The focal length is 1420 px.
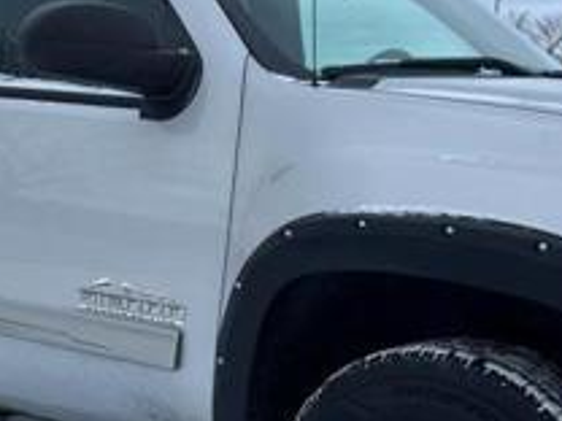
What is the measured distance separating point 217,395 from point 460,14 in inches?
65.2

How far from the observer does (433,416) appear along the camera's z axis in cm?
299

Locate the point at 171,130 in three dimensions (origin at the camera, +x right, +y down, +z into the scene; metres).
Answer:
(-0.27, -0.20, 3.50)

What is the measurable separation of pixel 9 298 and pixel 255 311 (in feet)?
2.73

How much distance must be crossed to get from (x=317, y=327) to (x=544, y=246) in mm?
784

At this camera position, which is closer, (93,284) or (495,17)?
(93,284)

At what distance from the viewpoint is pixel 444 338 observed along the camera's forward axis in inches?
128

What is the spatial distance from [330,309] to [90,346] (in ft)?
2.15

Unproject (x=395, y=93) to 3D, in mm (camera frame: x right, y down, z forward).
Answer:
(259, -264, 3231)

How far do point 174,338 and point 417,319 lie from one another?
23.4 inches

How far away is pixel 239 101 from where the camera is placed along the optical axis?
3410 millimetres

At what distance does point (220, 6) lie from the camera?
3.60 meters

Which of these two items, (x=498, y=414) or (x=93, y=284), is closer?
(x=498, y=414)

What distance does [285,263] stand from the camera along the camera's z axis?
10.6 feet

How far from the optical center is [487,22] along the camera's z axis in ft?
15.1

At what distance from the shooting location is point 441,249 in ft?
9.89

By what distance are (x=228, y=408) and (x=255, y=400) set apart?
7cm

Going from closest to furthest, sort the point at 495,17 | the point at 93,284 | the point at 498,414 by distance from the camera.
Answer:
the point at 498,414
the point at 93,284
the point at 495,17

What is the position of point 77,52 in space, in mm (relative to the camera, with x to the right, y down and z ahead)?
(-473, -366, 3312)

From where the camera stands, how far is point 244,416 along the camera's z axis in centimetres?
340

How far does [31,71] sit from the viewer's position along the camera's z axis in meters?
3.90

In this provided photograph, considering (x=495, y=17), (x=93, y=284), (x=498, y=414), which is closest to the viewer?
(x=498, y=414)
